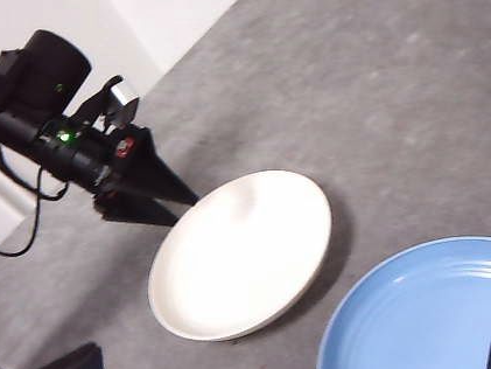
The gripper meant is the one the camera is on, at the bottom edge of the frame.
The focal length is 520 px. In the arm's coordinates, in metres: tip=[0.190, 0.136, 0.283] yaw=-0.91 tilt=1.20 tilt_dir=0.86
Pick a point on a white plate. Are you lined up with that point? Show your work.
White plate: pixel (242, 252)
Where the gripper would land if lowered straight down: below the picture
Offset right in the picture ≈ -0.178 m
Offset up in the picture ≈ 0.298 m
Picture right, in the arm's axes = (cos(yaw), sin(yaw)) = (cos(-0.91), sin(-0.91)) = (0.614, -0.790)
Picture up, in the arm's axes = (-sin(yaw), cos(yaw)) = (0.790, 0.614)
Move = offset right · picture right + offset up · picture up = -0.178 · (0.614, -0.790) + 0.298 · (0.790, 0.614) = (0.126, 0.324) m
New position = tip + move = (0.190, 0.136) + (0.126, 0.324) = (0.316, 0.460) m
Distance to move = √(0.126² + 0.324²) = 0.348 m
Lined up (within 0.02 m)? 0.348 ≥ 0.02, so no
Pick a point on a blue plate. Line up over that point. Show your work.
Blue plate: pixel (472, 367)
Where the gripper would land if lowered straight down: below the picture
Offset right in the picture ≈ 0.013 m
Offset up in the picture ≈ 0.128 m
Picture right, in the arm's axes = (cos(yaw), sin(yaw)) = (cos(-0.91), sin(-0.91)) = (0.614, -0.790)
Picture up, in the arm's axes = (-sin(yaw), cos(yaw)) = (0.790, 0.614)
Move = offset right · picture right + offset up · picture up = 0.013 · (0.614, -0.790) + 0.128 · (0.790, 0.614) = (0.109, 0.068) m
New position = tip + move = (0.190, 0.136) + (0.109, 0.068) = (0.299, 0.204) m
Distance to move = √(0.109² + 0.068²) = 0.128 m
Lined up already (within 0.02 m)? 0.128 ≥ 0.02, so no
